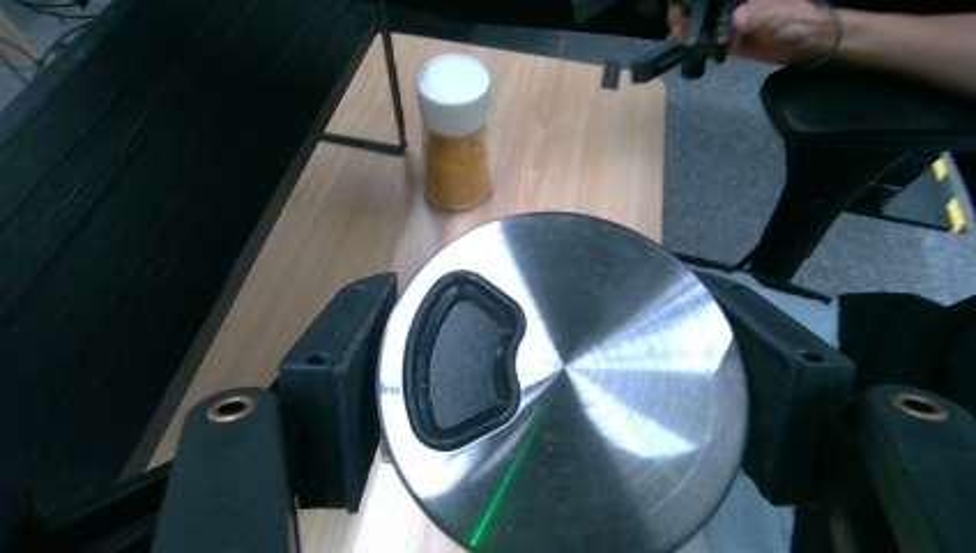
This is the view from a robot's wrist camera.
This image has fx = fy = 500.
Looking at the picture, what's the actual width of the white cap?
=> 58 millimeters.
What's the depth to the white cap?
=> 427 millimeters.
